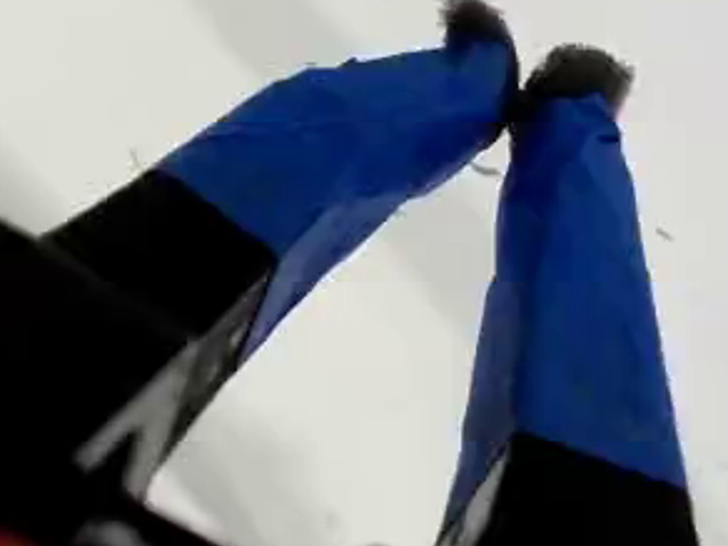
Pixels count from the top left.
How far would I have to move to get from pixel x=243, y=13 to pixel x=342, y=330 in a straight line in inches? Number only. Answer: 4.2
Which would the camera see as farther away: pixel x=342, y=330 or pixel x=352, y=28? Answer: pixel x=342, y=330
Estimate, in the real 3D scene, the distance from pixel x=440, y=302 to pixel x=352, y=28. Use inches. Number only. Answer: 3.4
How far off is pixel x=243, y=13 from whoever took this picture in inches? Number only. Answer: 12.7
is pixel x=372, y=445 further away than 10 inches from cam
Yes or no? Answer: yes
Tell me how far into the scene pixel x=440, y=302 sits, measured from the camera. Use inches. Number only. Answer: 13.6
